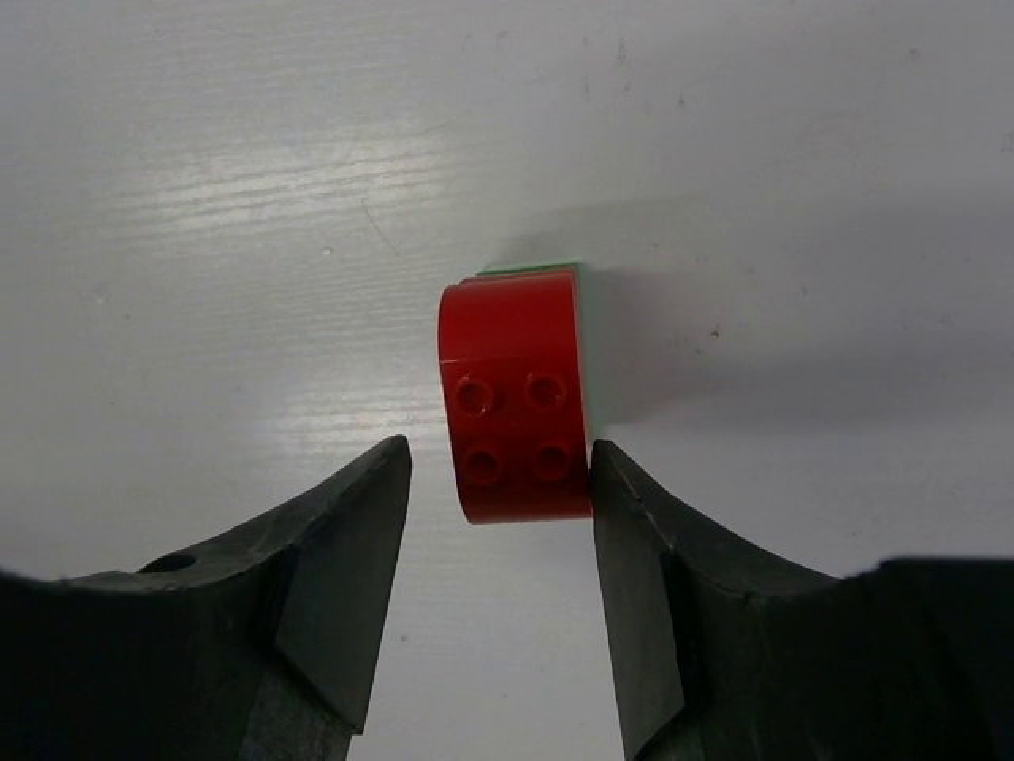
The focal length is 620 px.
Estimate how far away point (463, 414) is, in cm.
14.5
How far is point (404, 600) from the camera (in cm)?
23.5
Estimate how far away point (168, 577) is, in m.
0.07
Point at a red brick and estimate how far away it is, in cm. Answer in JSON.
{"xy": [515, 397], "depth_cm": 14.4}
